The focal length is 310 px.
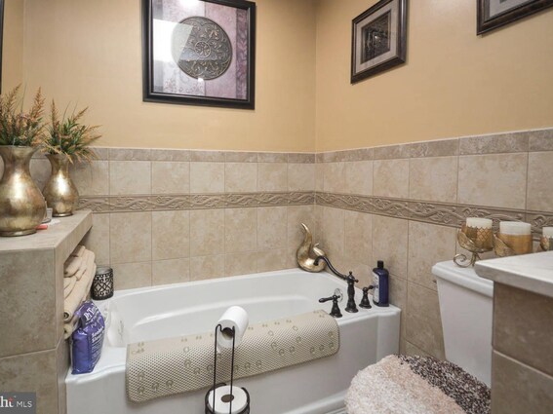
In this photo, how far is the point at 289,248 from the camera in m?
2.40

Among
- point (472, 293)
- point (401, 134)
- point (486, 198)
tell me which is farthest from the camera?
point (401, 134)

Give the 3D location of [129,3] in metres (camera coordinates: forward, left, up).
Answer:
(1.92, 0.89, 1.24)

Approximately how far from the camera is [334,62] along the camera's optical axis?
7.26 ft

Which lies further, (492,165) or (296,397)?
(296,397)

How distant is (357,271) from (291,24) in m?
1.84

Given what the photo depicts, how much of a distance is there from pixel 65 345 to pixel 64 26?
1.73 metres

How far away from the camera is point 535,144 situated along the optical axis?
3.62 ft

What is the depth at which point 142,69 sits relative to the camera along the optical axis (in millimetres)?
1960

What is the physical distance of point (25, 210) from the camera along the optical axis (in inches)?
43.8

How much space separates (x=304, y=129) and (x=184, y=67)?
0.94m

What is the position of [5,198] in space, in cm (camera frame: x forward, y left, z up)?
(109, 93, 3)

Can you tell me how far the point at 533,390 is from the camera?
502 millimetres

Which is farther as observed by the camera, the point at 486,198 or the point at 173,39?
the point at 173,39

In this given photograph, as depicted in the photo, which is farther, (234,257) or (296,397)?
(234,257)

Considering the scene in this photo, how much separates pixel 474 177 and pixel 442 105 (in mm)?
378

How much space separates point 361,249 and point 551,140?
111 cm

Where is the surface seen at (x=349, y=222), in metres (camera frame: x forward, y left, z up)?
(2.08, -0.49, -0.10)

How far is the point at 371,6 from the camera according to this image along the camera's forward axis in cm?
184

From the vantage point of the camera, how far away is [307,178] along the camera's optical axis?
7.95 ft

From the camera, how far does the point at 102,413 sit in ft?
3.90

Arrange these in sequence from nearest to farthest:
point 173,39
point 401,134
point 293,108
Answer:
point 401,134 < point 173,39 < point 293,108

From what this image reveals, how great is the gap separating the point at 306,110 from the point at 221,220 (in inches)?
41.7
